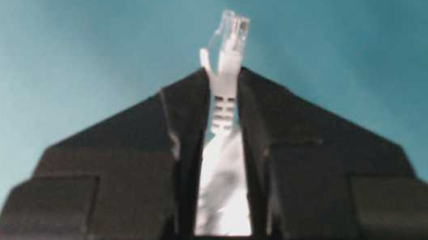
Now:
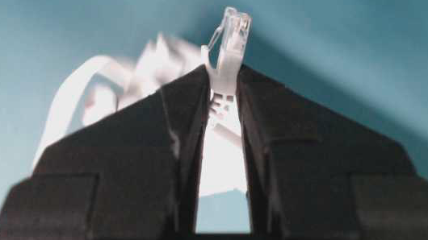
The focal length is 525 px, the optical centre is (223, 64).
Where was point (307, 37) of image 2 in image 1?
hidden
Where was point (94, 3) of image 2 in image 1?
[152, 68]
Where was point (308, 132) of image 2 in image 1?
on the gripper
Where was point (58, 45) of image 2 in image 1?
[103, 100]
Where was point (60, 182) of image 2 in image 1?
on the gripper
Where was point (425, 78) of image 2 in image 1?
out of view
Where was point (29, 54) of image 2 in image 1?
[69, 100]
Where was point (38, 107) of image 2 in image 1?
hidden
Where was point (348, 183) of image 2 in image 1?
on the gripper
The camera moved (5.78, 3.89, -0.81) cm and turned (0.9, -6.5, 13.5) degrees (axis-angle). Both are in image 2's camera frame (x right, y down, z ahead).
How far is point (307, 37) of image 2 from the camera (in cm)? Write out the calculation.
Same point in image 1: hidden, so can't triangulate
Estimated depth ~ 22.7 cm
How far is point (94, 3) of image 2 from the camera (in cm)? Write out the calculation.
Same point in image 1: (152, 68)
Lens distortion: small
With the camera's turn undone = (152, 68) rotated by (-0.9, 6.5, -13.5) degrees = (215, 85)
Shift in x = 215 - 94 = 121 px
Pixels from centre = 215 - 223 = -8 px
Depth = (focal length * move right - pixels from centre * move ahead) / shift = (525 * 5.78 - (-8) * (-0.81)) / 121 = (3034.5 - 6.48) / 121 = 3028.02 / 121 = 25.0 cm
